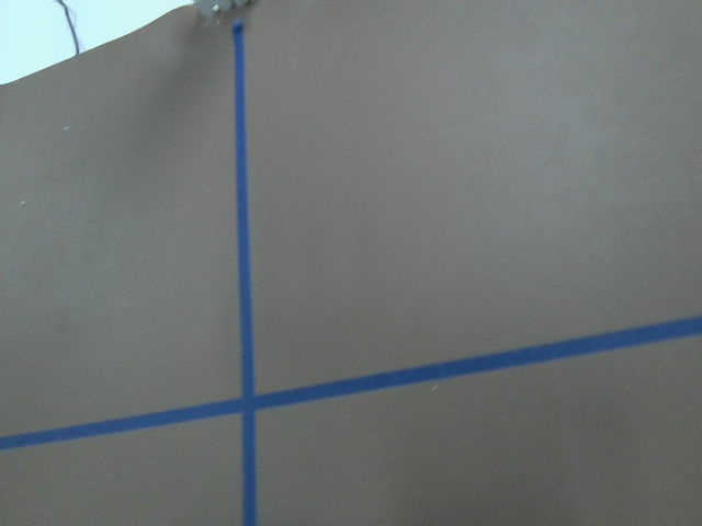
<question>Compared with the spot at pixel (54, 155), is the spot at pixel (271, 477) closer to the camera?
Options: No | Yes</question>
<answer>Yes</answer>
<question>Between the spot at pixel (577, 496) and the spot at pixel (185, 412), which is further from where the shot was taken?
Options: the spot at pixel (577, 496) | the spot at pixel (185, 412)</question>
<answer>the spot at pixel (185, 412)</answer>
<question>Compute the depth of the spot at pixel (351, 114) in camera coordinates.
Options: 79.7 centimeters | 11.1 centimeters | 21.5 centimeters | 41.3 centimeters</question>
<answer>41.3 centimeters</answer>
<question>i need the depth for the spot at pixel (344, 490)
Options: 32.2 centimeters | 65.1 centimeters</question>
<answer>32.2 centimeters</answer>
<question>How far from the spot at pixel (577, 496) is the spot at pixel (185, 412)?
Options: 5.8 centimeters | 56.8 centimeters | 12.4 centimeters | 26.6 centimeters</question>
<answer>26.6 centimeters</answer>
